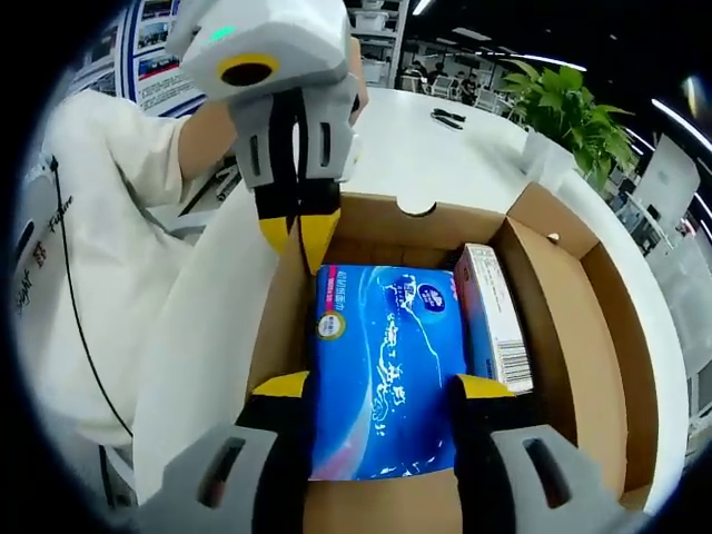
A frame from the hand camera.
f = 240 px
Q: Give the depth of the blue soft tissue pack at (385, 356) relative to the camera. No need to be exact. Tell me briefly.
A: Depth: 112 mm.
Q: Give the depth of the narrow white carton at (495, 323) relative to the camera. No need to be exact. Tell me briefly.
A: Depth: 129 mm.
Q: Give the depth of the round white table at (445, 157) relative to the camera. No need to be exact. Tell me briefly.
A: Depth: 442 mm.
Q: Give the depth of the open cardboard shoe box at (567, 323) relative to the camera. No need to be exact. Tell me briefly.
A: Depth: 110 mm.
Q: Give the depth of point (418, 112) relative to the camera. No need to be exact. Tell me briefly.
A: Depth: 718 mm.
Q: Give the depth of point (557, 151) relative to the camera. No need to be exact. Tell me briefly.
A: Depth: 360 mm.
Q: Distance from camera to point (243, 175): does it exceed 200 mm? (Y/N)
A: N
